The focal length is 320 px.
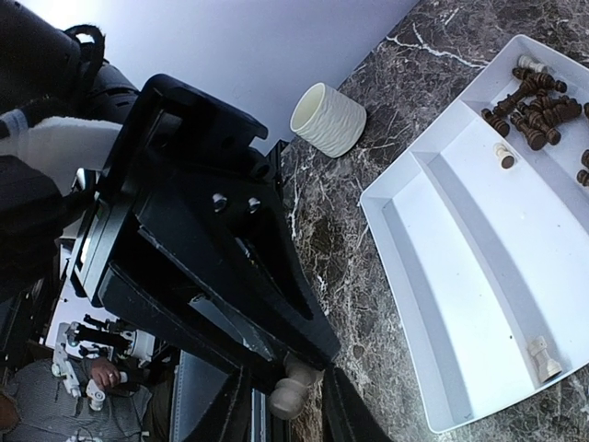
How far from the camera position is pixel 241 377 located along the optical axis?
0.081 metres

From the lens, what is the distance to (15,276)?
0.205ft

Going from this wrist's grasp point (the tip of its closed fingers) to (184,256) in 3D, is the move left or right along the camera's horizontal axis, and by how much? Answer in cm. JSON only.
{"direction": "left", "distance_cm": 3.0}

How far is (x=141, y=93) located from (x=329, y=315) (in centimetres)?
34.5

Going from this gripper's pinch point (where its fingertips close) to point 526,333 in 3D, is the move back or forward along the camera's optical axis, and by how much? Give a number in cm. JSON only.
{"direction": "forward", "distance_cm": 8.3}

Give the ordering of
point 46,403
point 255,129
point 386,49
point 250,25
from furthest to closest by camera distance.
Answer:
point 46,403 > point 250,25 > point 386,49 > point 255,129

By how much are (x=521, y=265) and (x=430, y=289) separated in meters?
0.091

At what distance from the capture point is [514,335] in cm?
18.4

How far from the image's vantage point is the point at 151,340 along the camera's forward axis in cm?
102.6

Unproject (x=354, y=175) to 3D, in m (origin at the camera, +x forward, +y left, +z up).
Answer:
(0.447, -0.100, 0.067)

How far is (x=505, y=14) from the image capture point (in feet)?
0.906

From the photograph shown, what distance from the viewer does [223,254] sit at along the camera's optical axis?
3.57 inches

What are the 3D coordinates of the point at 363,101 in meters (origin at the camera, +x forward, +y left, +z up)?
(0.500, -0.131, 0.204)

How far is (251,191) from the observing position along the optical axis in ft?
0.412

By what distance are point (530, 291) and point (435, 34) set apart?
1.308 ft

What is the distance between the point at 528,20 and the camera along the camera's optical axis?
9.57 inches

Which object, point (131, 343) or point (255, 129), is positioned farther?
point (131, 343)

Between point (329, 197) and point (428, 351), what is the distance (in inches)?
11.51

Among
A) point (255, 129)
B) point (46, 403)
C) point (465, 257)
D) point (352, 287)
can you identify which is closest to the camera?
point (255, 129)

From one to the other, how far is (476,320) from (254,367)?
21.1 centimetres

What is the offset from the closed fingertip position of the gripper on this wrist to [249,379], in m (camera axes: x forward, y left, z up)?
(-0.010, 0.011, 0.006)

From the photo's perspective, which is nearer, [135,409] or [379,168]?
[379,168]

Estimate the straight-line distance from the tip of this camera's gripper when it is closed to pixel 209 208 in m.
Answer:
0.061

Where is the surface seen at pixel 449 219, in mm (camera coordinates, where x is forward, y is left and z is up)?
(281, -160, 2)

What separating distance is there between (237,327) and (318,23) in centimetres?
61.2

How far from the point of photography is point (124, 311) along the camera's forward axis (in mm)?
101

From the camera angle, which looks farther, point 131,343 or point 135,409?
point 131,343
